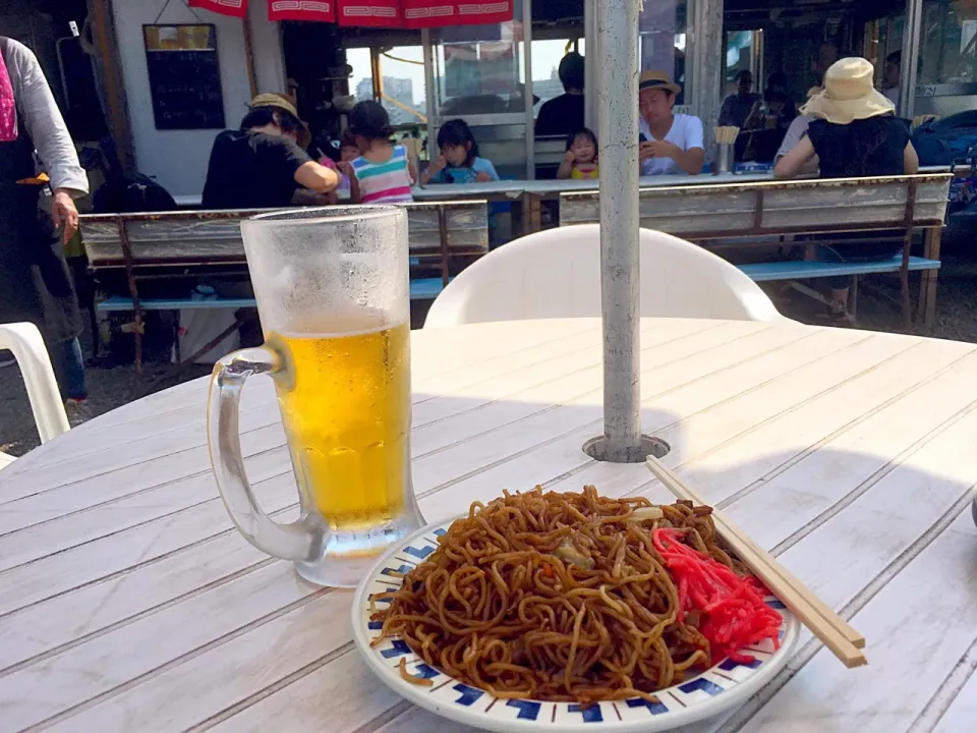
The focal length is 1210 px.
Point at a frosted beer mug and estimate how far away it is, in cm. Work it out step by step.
Pixel: (327, 387)
Edges: (324, 582), (330, 207)
Size in the image = sqrt((330 - 324)^2 + (582 - 207)^2) = 375 px
Physical size ≈ 18.7 cm
Depth = focal length * physical size / size in the image = 1210 * 18.7 / 375 = 60.3 cm
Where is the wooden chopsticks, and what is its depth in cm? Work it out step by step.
Pixel: (778, 579)
Edges: (649, 457), (867, 663)
Size in the image = sqrt((867 - 649)^2 + (663 - 457)^2) = 300 px
Physical size ≈ 13.9 cm
Depth = focal length * physical size / size in the image = 1210 * 13.9 / 300 = 56.1 cm
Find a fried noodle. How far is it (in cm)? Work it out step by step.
Pixel: (556, 600)
Edges: (376, 615), (742, 572)
Size in the image = sqrt((742 - 376)^2 + (615 - 572)^2) = 369 px
Physical size ≈ 17.2 cm
Depth = focal length * physical size / size in the image = 1210 * 17.2 / 369 = 56.4 cm
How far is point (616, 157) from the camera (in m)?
0.641
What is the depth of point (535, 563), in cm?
57.0
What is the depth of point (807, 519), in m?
0.636
